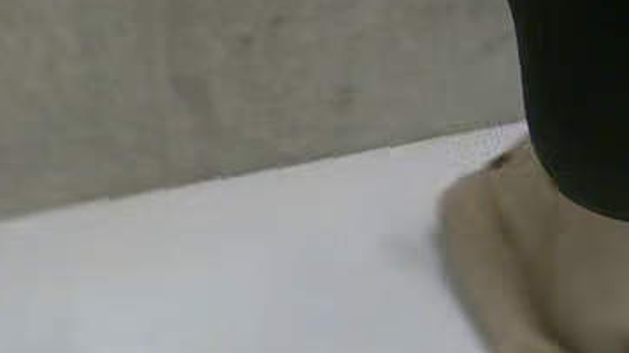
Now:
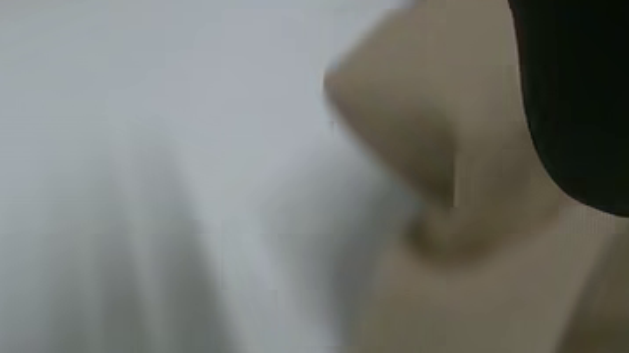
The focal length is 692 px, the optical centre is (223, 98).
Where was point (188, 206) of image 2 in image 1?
out of view
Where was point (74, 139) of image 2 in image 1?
out of view
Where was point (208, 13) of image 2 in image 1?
[77, 350]
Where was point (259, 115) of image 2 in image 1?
out of view
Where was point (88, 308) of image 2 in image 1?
out of view
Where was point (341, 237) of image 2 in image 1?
out of view
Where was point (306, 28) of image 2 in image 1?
out of view
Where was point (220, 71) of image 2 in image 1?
out of view
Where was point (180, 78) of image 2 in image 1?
out of view
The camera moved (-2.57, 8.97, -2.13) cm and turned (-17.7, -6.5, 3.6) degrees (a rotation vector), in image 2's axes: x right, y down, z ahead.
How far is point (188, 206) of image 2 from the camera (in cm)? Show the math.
Match in image 1: out of view, so can't triangulate
Depth: about 33.4 cm
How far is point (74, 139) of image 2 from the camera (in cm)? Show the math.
Match in image 1: out of view, so can't triangulate
Depth: about 40.2 cm
